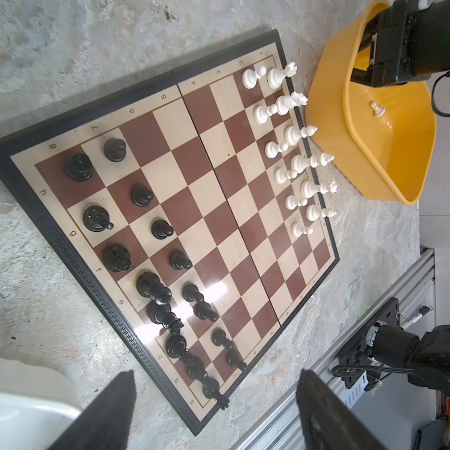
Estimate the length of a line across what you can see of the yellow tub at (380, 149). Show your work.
True size ≈ 25.2 cm
Opposite edges: (334, 36), (412, 204)
Apparent size = √((412 - 334)² + (204 - 36)²) = 185 px
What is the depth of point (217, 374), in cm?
26.7
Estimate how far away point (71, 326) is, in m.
0.202
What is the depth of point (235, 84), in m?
0.248
